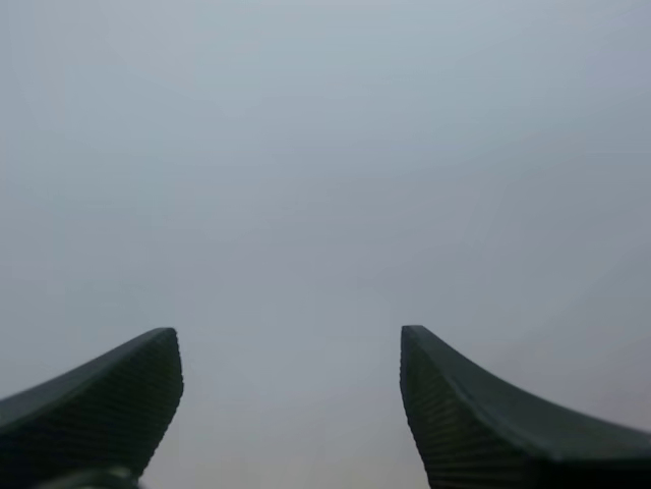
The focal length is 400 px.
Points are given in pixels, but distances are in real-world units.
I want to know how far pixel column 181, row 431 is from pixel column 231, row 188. about 0.269 m
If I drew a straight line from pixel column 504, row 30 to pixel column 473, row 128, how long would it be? about 0.074 m
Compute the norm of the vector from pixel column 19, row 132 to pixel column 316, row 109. about 0.213 m
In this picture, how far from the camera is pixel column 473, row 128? about 0.311 m
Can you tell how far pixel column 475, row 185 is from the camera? about 0.328 m
